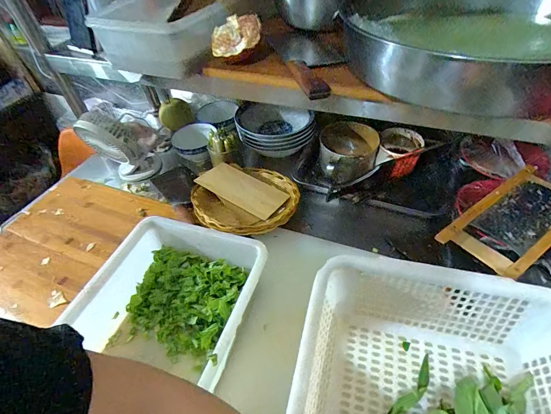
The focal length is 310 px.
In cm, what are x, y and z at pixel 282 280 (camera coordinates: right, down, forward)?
(1.4, 14.1, 59.3)

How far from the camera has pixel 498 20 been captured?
53.9 cm

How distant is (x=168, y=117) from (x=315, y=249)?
0.726m

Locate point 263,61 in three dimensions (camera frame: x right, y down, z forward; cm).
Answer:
(-2.1, -25.6, 54.5)

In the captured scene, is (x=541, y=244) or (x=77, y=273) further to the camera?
(x=77, y=273)

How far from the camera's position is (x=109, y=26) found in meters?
0.549

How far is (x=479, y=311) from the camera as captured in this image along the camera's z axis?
1.439ft

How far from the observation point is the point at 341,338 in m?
0.488

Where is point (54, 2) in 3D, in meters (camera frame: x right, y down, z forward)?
(-0.588, -0.543, 0.827)

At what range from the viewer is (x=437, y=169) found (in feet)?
2.290

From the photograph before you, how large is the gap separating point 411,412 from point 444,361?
0.091m

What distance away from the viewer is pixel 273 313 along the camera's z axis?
548 mm

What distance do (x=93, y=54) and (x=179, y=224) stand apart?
0.456 m

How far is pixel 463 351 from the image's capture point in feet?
1.533

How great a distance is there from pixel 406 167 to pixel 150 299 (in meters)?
0.585

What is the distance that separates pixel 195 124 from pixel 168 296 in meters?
0.545

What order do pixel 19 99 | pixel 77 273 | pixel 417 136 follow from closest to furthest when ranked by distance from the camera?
1. pixel 77 273
2. pixel 417 136
3. pixel 19 99

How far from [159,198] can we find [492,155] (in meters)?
0.781

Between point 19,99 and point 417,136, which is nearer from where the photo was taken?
point 417,136

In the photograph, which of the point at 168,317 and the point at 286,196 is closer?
the point at 168,317

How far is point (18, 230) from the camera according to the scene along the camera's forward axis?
73.0cm

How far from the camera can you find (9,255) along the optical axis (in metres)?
0.689

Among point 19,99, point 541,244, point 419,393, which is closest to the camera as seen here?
point 419,393
